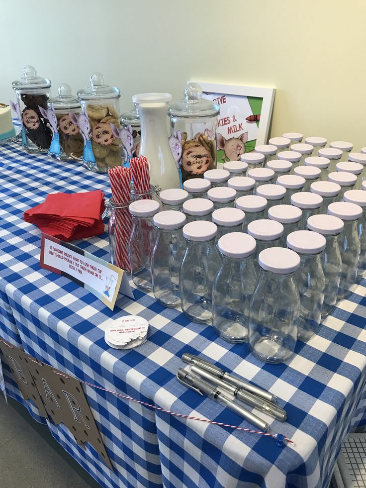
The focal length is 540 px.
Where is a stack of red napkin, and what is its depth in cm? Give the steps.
Position in the image: (69, 215)
Edge pixels: (24, 218), (103, 211)
Apparent size = √((103 − 24)² + (218 − 211)²) = 79 px
Physical size ≈ 15.2 cm
Distance = focal length × physical size / apparent size = 540 × 15.2 / 79 = 103.9 cm
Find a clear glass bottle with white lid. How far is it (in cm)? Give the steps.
Position in the image: (275, 307)
Edge pixels: (270, 361), (280, 247)
Apparent size = √((280 − 270)² + (361 − 247)²) = 114 px
Physical size ≈ 15.3 cm
Distance = focal length × physical size / apparent size = 540 × 15.3 / 114 = 72.5 cm
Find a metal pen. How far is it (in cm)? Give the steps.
Position in the image: (243, 394)
Edge pixels: (190, 366), (286, 417)
Apparent size = √((286 − 190)² + (417 − 366)²) = 109 px
Physical size ≈ 13.3 cm
Distance = focal length × physical size / apparent size = 540 × 13.3 / 109 = 65.9 cm
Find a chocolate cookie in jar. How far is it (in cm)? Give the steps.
Position in the image: (193, 133)
Edge pixels: (192, 83), (194, 177)
Apparent size = √((194 − 192)² + (177 − 83)²) = 94 px
Physical size ≈ 18.5 cm
Distance = focal length × physical size / apparent size = 540 × 18.5 / 94 = 106.3 cm
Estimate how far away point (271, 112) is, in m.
1.263
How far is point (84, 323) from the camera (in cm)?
79.5
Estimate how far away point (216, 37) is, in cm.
129.8
